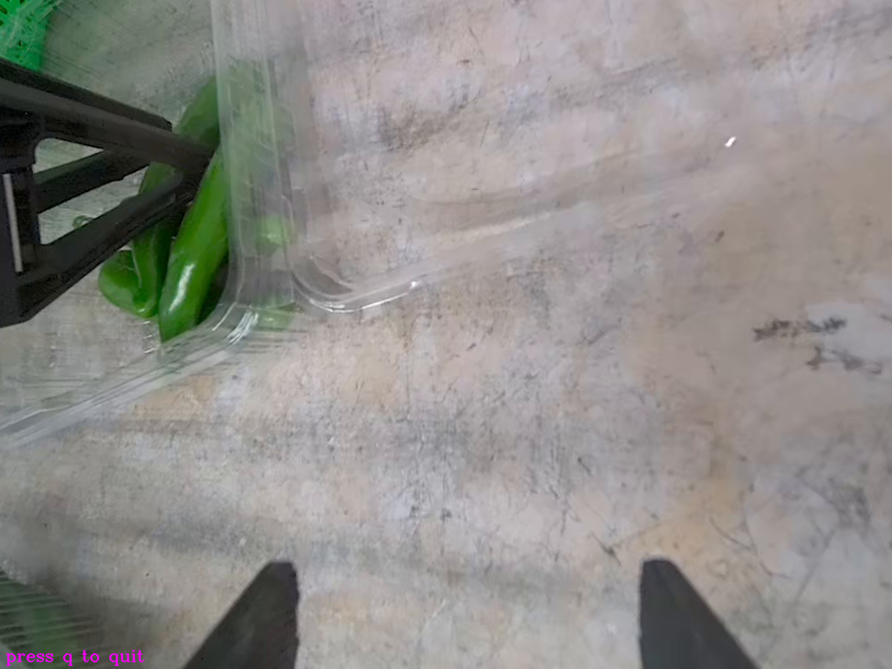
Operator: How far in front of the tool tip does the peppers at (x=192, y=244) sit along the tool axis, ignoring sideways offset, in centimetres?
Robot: 13.5 cm.
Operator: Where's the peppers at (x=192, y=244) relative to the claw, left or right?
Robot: Left.
